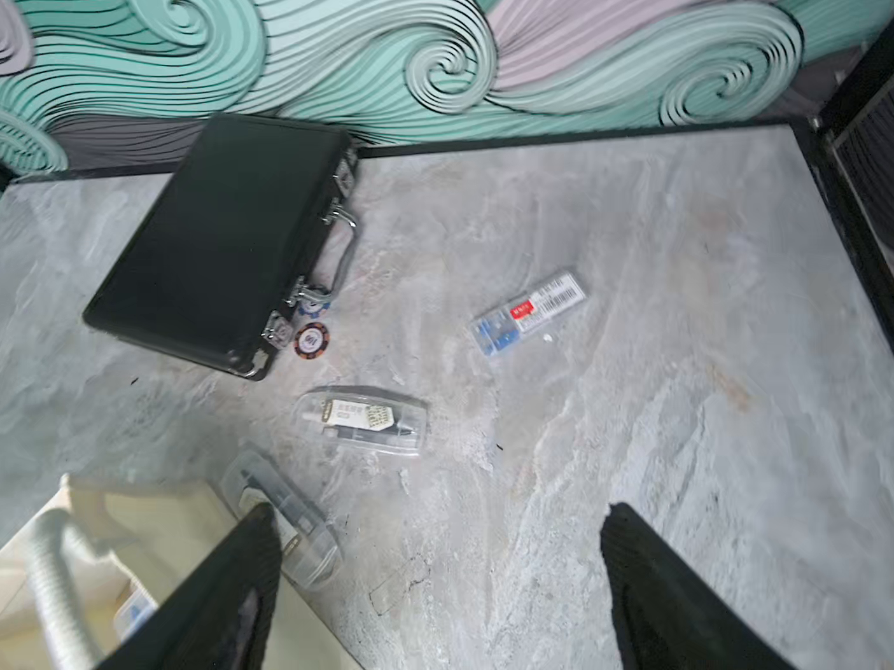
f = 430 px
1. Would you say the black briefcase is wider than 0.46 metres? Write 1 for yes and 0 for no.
0
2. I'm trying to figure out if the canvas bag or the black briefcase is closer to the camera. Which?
The canvas bag
